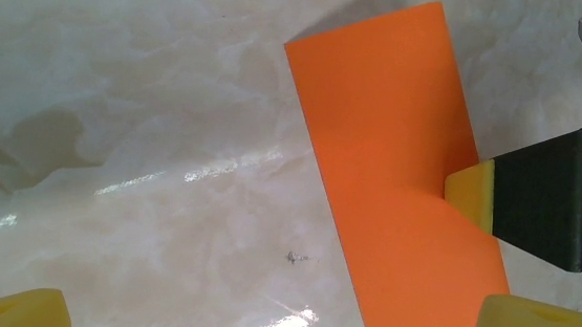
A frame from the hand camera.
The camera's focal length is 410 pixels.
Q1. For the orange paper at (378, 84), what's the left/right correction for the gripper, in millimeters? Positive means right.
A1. 55

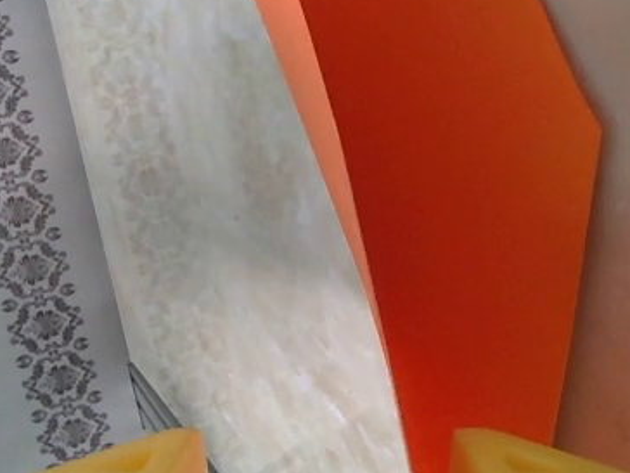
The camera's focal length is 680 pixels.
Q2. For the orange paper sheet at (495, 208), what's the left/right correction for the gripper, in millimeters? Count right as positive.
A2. 30

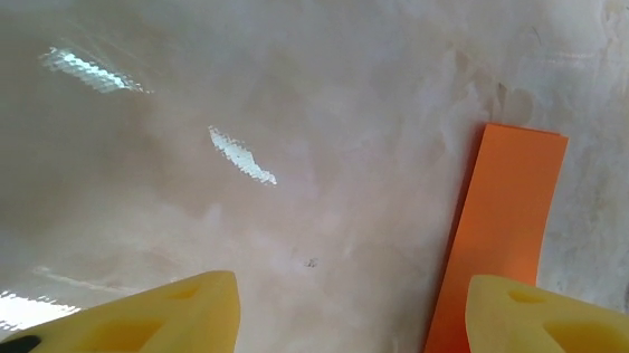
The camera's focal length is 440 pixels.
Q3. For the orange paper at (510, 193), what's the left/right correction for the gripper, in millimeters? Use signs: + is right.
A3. 78

